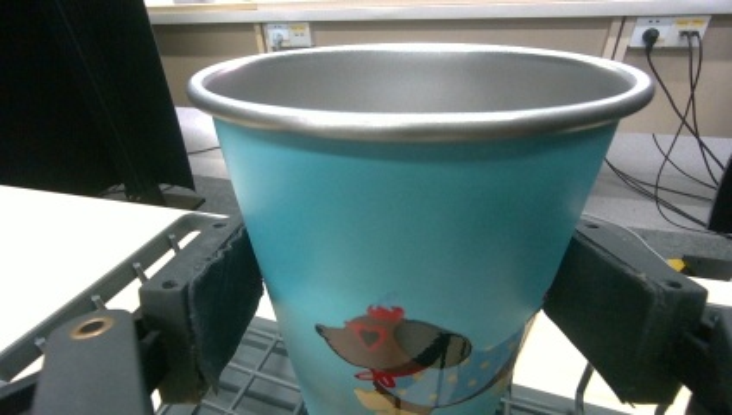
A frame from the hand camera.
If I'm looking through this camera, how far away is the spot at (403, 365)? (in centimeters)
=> From the lens, the spot at (403, 365) is about 6.7 cm away.
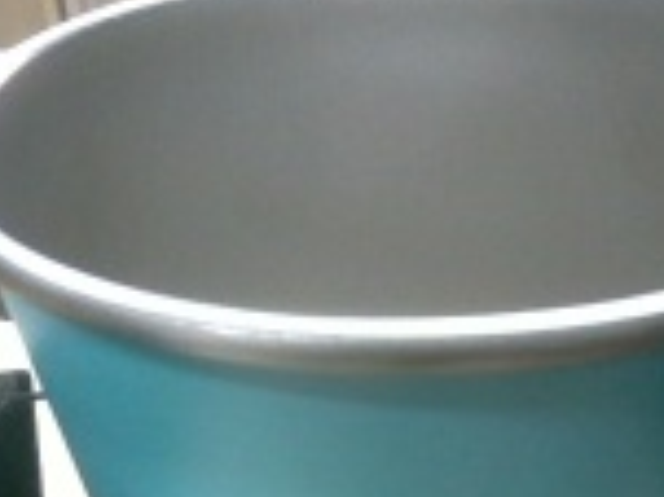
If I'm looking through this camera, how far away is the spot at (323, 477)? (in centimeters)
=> From the lens, the spot at (323, 477) is about 5.3 cm away.
